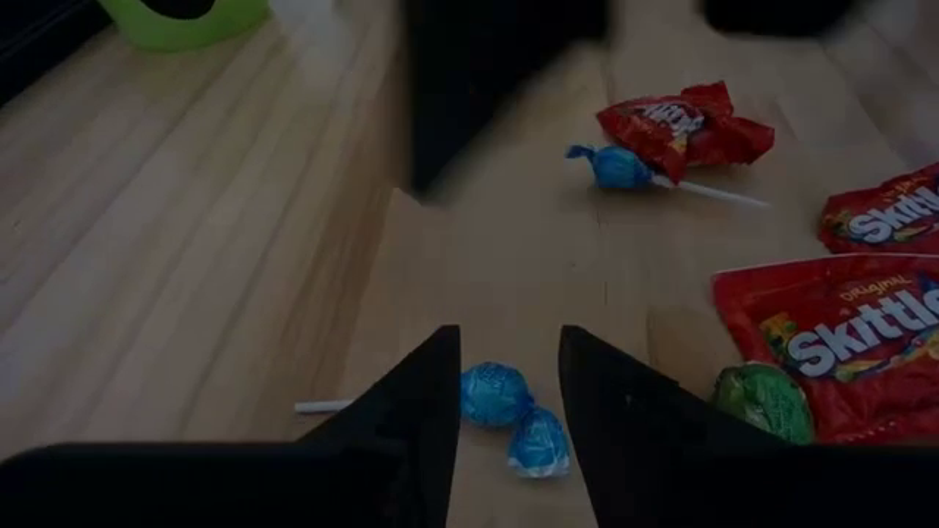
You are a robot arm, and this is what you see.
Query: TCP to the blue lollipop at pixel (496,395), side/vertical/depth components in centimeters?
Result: left by 0.3cm, down by 3.2cm, forward by 2.9cm
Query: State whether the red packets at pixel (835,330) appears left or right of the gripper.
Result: right
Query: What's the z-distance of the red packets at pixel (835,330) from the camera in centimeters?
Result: 15.5cm
